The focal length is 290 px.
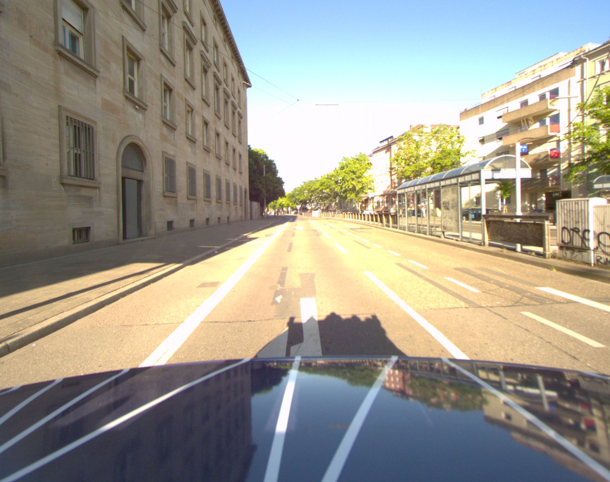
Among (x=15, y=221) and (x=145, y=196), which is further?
(x=145, y=196)

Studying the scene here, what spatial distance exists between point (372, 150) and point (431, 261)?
213 ft

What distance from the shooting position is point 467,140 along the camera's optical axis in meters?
40.7

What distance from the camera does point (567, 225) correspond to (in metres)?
6.66

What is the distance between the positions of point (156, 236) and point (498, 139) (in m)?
41.8

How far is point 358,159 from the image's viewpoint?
66409 mm

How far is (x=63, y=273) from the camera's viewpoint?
24.0 ft

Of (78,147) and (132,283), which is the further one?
(78,147)

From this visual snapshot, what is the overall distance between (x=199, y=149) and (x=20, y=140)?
14008 mm

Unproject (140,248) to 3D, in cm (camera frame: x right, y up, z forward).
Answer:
(-672, -30, 1154)

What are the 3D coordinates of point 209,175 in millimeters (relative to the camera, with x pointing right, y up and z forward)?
(-7890, 5402, 22704)

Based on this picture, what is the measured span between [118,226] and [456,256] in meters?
12.7

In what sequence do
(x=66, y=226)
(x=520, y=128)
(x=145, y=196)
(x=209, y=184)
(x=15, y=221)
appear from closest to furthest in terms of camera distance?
(x=15, y=221)
(x=66, y=226)
(x=145, y=196)
(x=209, y=184)
(x=520, y=128)

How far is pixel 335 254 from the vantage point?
1046cm

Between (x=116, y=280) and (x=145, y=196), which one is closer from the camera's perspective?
(x=116, y=280)

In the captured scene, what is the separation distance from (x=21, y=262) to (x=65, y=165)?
331 centimetres

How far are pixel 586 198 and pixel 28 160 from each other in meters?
41.0

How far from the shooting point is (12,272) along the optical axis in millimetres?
7158

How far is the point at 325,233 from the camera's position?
19.5 metres

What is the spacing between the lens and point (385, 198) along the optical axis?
64840mm

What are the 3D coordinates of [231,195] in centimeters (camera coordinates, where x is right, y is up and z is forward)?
(-796, 489, 3007)

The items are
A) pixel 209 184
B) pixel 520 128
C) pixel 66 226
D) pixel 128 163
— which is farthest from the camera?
pixel 520 128

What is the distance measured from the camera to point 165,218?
50.8ft
